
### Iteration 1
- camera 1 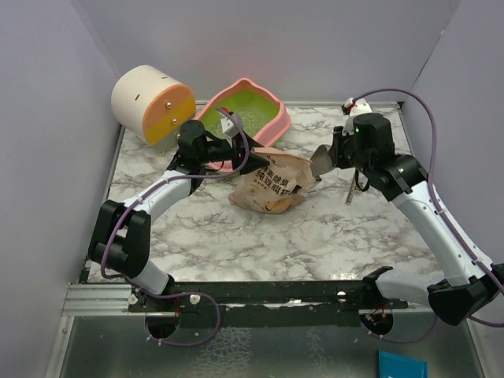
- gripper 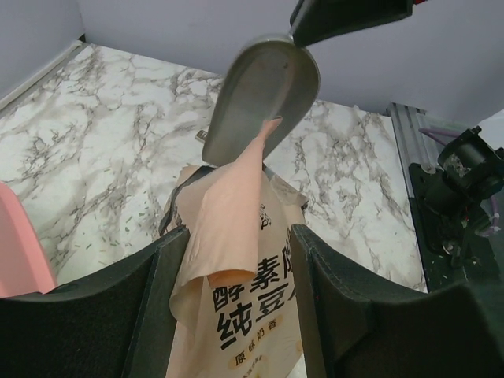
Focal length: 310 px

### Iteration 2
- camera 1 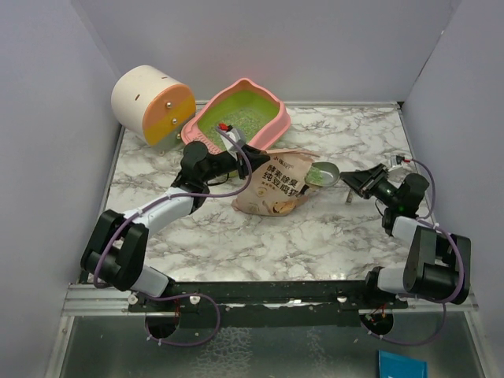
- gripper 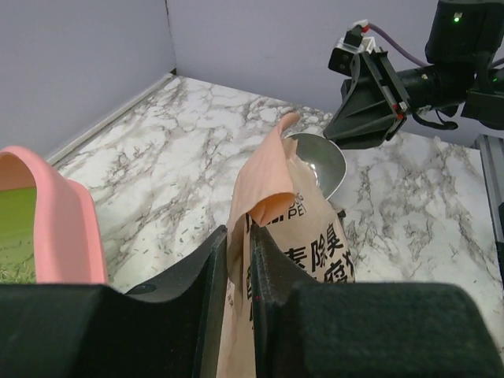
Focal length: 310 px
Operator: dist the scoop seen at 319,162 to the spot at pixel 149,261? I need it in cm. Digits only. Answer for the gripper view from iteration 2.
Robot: 25.6
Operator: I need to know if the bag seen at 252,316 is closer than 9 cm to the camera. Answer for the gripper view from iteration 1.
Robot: no
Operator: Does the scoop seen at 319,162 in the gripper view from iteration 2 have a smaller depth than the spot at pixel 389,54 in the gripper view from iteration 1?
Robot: yes
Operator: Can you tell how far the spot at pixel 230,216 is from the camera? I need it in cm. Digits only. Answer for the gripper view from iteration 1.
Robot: 13.2
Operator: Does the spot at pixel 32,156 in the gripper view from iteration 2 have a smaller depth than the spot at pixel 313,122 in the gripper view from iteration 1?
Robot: yes
